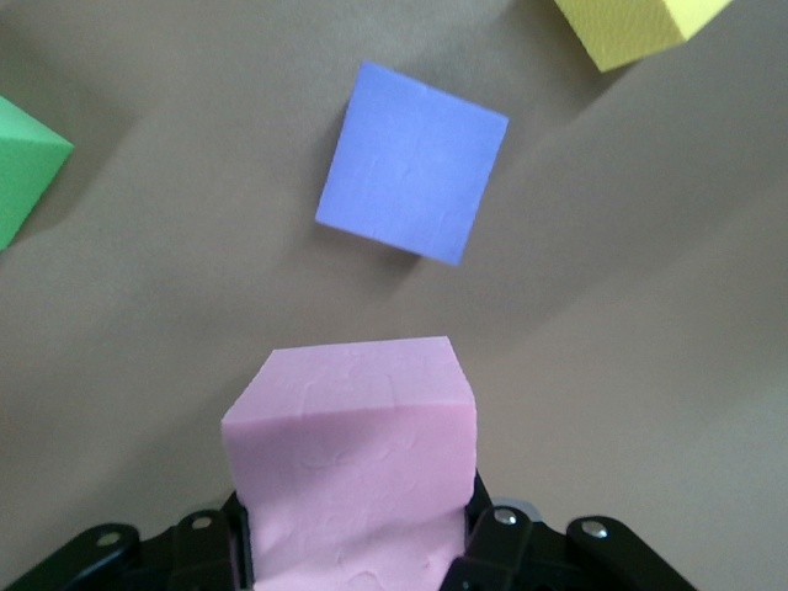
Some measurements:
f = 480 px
Prompt: Cutting a taut straight cable from the camera to each object, which object, the purple block at (416, 148) or the pink block at (351, 437), gets the shorter cable?
Response: the pink block

Prompt: Would it be correct to say the purple block at (416, 148) sits farther from the lens than the pink block at (351, 437)?
Response: yes

Prompt: If you swept your eyes down from the top edge of the picture, which of the purple block at (416, 148) or the pink block at (351, 437) would you come to first?
Response: the purple block

